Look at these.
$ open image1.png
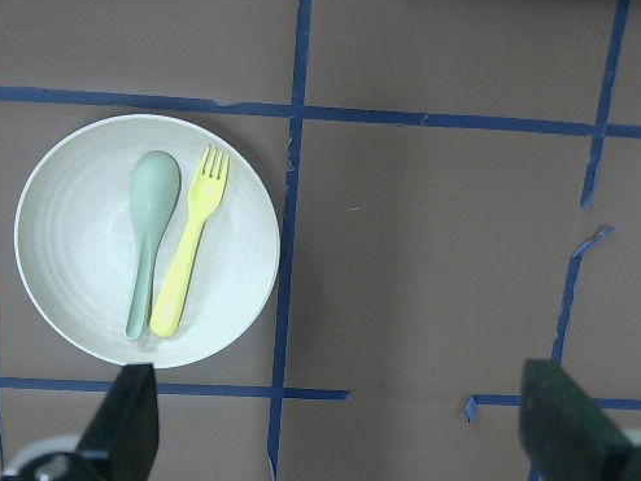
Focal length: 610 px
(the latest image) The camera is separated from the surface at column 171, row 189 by 46.4 centimeters.
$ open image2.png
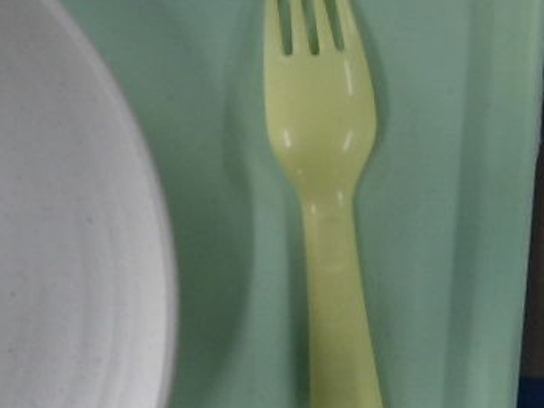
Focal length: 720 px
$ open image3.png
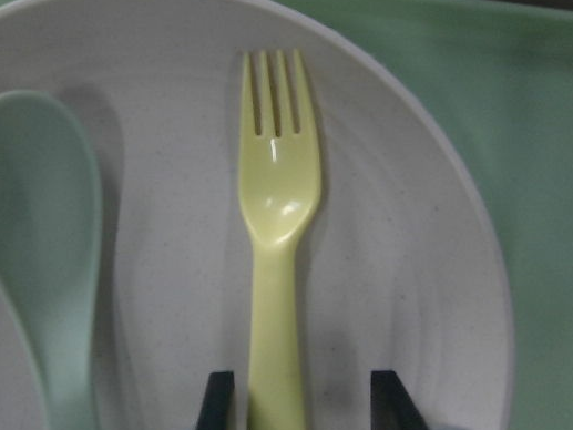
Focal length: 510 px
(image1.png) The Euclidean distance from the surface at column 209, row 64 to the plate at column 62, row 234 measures 17.4 centimeters.
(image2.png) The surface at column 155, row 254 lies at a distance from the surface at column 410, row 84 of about 7.7 centimeters.
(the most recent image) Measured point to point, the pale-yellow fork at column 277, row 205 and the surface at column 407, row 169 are 4.1 centimeters apart.
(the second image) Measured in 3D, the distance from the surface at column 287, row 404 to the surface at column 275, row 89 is 8.1 centimeters.
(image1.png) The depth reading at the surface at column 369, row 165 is 47.9 centimeters.
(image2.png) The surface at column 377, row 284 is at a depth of 18.4 centimeters.
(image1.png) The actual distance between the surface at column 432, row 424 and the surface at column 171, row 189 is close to 30.4 centimeters.
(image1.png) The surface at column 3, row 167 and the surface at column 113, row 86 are 10.8 centimeters apart.
